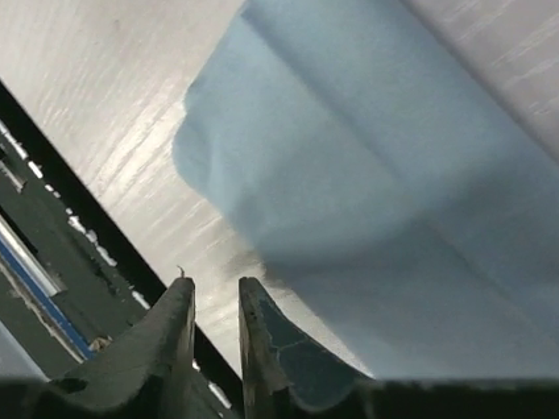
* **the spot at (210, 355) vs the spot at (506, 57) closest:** spot at (506, 57)
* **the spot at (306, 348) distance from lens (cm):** 9.2
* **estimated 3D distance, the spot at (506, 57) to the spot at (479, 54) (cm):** 0.5
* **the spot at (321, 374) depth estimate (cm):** 7.9
